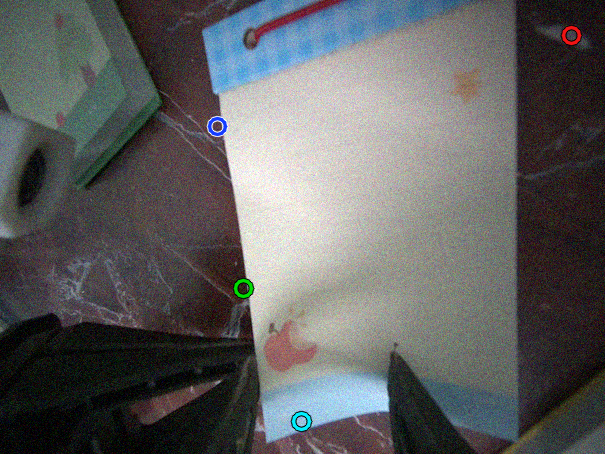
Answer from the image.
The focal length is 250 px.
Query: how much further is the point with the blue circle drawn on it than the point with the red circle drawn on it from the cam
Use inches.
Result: 2.2
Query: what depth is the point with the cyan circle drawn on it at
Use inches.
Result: 4.6
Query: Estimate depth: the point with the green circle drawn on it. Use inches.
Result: 5.3
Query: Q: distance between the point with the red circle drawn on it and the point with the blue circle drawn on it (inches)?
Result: 5.0
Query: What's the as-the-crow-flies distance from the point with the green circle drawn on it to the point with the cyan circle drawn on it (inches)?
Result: 2.5
